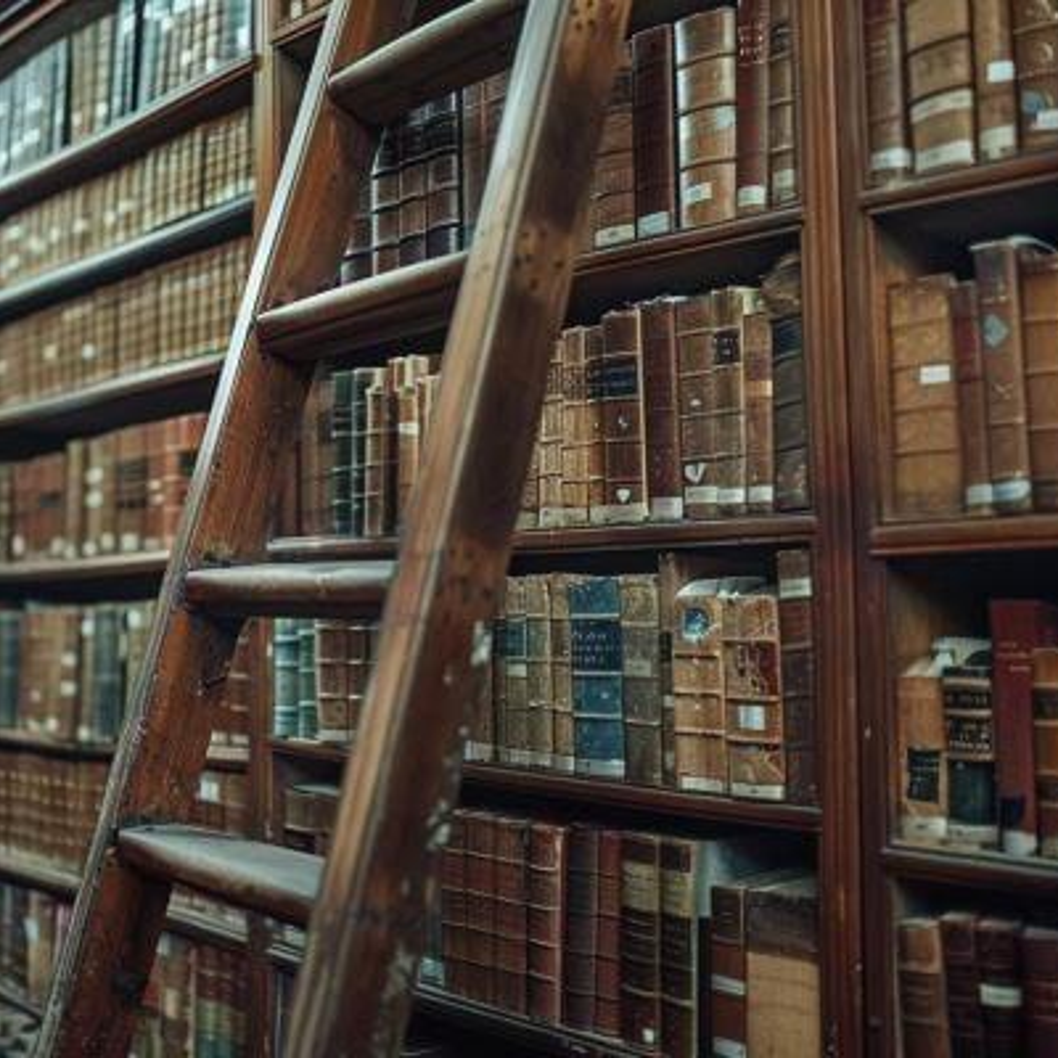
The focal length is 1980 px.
the leather-bound book seen at (1003, 374) long side ... 0.28 meters
width across the leather-bound book seen at (1003, 374) ... 0.04 meters
lens-to-shelf board seen at (599, 792) distance ... 2.32 meters
the shelf board seen at (599, 792) distance from the ladder rung seen at (292, 588) ... 0.60 meters
